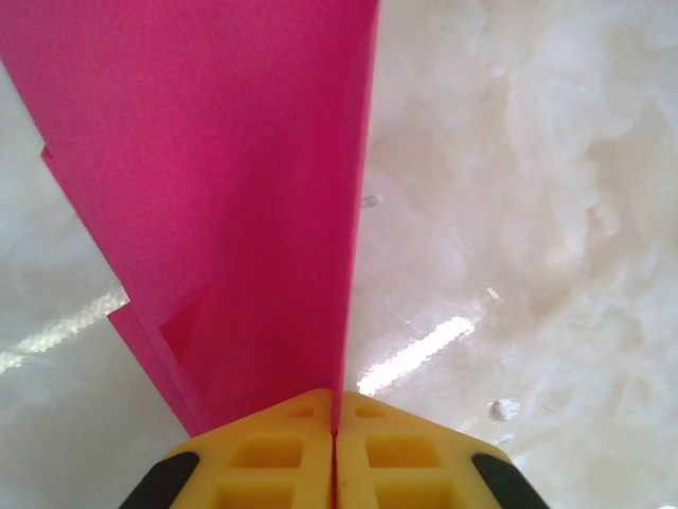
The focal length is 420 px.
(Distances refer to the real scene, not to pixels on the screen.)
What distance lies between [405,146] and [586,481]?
11.2 cm

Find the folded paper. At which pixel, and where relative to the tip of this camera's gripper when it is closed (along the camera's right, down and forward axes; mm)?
[232, 191], offset (-23, -49, -1)

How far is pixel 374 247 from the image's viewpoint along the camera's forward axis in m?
0.102

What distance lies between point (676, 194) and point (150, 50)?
148mm

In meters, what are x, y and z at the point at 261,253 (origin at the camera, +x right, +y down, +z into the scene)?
(-0.016, -0.001, 0.096)

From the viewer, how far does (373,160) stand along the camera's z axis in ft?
0.330

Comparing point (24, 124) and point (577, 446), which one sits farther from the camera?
point (577, 446)

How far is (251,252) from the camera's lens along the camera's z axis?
9.5 cm

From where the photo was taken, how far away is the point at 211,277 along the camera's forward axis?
93mm

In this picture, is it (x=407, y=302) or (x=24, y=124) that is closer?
(x=24, y=124)

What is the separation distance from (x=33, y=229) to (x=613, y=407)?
0.521 feet

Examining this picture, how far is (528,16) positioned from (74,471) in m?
0.154

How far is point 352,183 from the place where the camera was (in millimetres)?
100

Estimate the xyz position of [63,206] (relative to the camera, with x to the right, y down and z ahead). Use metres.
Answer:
(-0.055, -0.011, 0.085)

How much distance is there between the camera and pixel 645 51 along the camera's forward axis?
118 mm

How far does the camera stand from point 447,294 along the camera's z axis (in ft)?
0.354

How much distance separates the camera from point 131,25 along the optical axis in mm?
85
